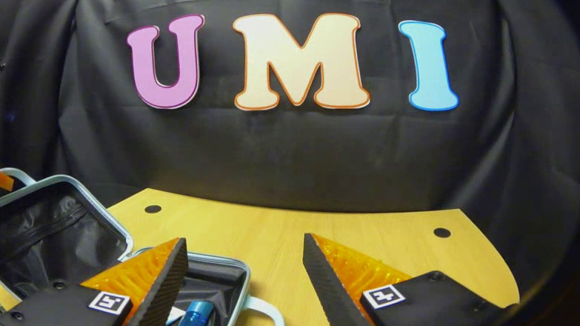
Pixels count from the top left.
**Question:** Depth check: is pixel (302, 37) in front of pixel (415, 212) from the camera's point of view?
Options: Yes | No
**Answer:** Yes

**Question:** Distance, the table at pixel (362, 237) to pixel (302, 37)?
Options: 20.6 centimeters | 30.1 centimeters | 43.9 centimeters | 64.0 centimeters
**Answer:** 64.0 centimeters

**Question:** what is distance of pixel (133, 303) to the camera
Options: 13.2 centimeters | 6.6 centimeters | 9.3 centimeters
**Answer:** 6.6 centimeters

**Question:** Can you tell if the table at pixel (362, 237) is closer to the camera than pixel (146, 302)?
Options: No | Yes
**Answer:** No

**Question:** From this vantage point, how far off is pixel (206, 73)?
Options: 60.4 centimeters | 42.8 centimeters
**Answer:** 60.4 centimeters

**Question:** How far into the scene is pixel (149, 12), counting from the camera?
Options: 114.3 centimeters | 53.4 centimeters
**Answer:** 53.4 centimeters

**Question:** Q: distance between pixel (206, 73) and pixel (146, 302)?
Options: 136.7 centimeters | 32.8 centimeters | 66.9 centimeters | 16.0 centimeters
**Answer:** 66.9 centimeters

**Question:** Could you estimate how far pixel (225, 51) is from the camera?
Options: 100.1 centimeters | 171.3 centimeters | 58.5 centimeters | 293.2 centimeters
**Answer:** 58.5 centimeters

